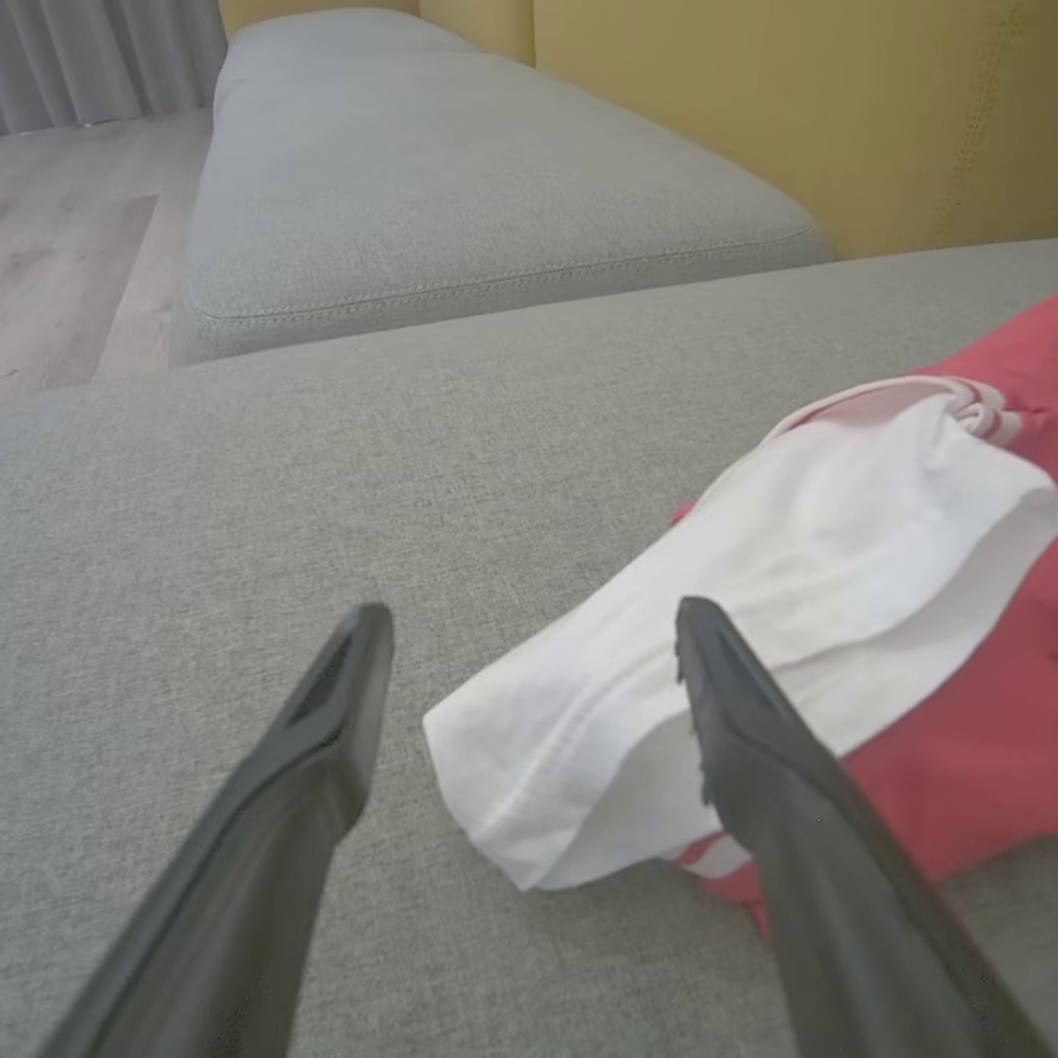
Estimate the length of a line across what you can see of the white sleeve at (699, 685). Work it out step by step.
Real size ≈ 12.5 cm
Edge pixels: (488, 858), (994, 445)
Size in the image = √((994 - 488)² + (858 - 445)²) = 653 px
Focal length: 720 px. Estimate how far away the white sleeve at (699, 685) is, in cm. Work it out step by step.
Distance = focal length × real size / size in the image = 720 × 12.5 / 653 = 13.8 cm
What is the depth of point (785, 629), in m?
0.137
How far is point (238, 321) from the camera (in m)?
0.510
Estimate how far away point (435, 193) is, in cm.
59.3
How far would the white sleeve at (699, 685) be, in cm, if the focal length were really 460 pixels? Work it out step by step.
Distance = focal length × real size / size in the image = 460 × 12.5 / 653 = 8.8 cm
